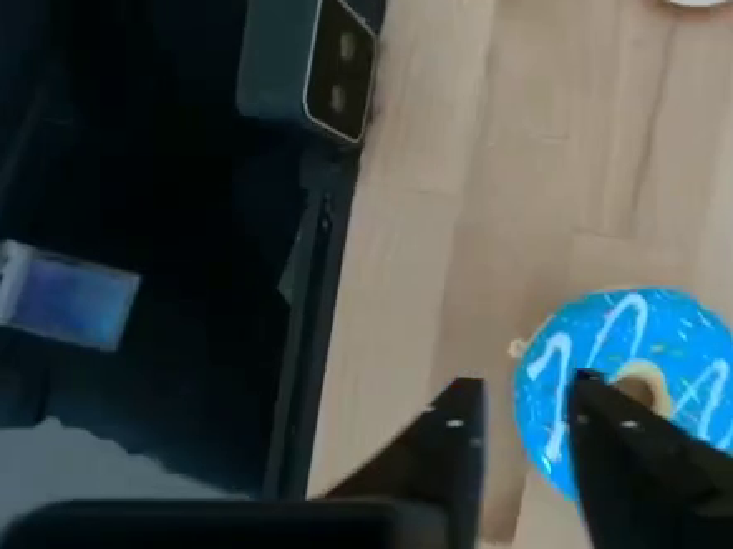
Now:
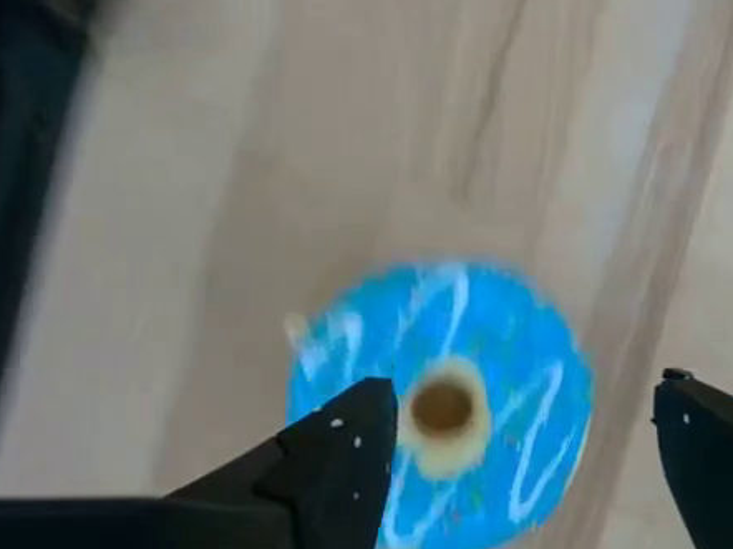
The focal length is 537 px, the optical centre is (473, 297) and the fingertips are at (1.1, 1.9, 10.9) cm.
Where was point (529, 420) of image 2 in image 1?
[703, 406]
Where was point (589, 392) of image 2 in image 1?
out of view
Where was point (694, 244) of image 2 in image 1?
out of view
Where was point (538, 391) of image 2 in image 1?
[708, 383]
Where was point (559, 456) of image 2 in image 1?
[731, 433]
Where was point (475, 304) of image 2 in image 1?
[653, 319]
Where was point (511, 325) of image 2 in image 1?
[682, 334]
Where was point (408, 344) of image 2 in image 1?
[605, 351]
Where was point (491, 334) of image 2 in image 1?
[667, 341]
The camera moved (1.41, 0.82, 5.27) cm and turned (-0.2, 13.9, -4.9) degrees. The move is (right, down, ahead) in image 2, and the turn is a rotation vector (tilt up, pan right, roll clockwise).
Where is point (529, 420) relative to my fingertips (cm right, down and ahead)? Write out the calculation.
Same point in image 1: (703, 406)
Lens distortion: small
Corrected for the turn = (703, 406) rotated by (0.2, -13.9, 4.9) degrees = (552, 409)
Shift in x = 552 - 529 = 23 px
Pixels from centre = 552 - 473 = 79 px
Depth = (focal length * move right - pixels from centre * move ahead) / shift = (537 * 1.41 - 79 * 5.27) / 23 = (757.17 - 416.33) / 23 = 340.84 / 23 = 14.8 cm
Right of the camera = (x - centre x) * depth / focal length = (529 - 473) * 14.8 / 537 = 1.5 cm
Down from the camera = (y - centre y) * depth / focal length = (420 - 297) * 14.8 / 537 = 3.4 cm
From the fingertips = (right, down, depth) - fingertips = (1.5, 3.4, 14.8) - (1.1, 1.9, 10.9) = (0.4, 1.5, 3.9) cm
Between the fingers? no
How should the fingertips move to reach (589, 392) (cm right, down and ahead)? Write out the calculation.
Same point in image 1: out of view, so can't triangulate
Depth: about 14.5 cm
Right of the camera = (x - centre x) * depth / focal length = (589 - 473) * 14.5 / 537 = 3.1 cm
Down from the camera = (y - centre y) * depth / focal length = (392 - 297) * 14.5 / 537 = 2.6 cm
From the fingertips = (right, down, depth) - fingertips = (3.1, 2.6, 14.5) - (1.1, 1.9, 10.9) = (2.0, 0.7, 3.6) cm
Between the fingers? no
